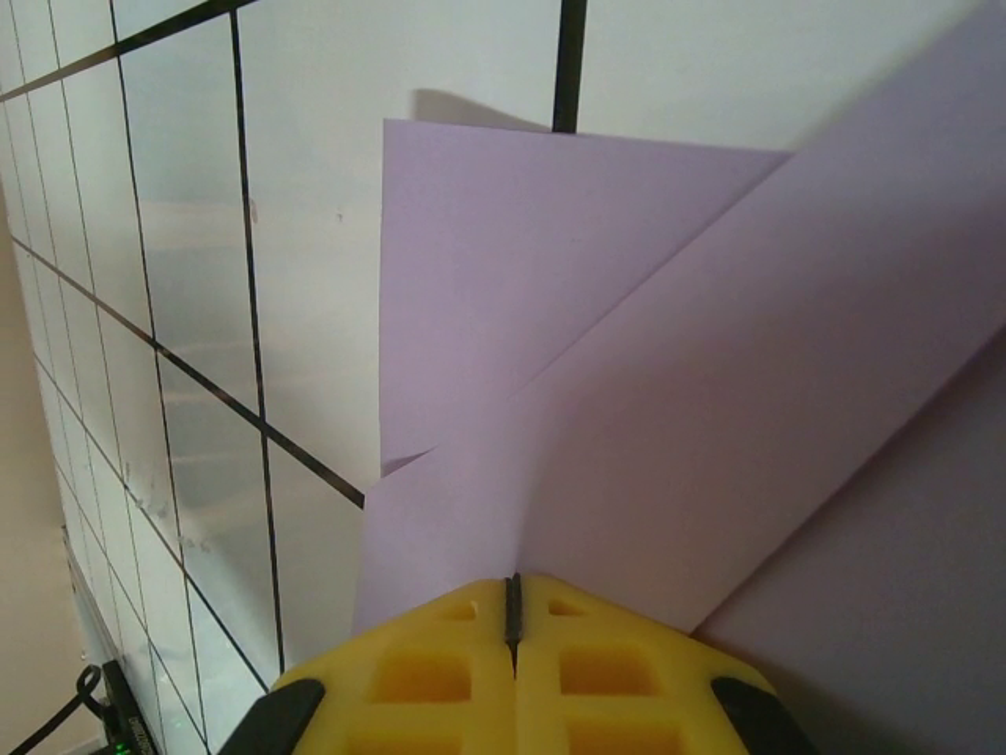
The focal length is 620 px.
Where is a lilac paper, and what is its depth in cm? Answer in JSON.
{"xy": [671, 449], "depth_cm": 7.2}
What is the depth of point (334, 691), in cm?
6.2
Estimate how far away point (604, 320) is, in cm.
7.6
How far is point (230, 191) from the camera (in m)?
0.153
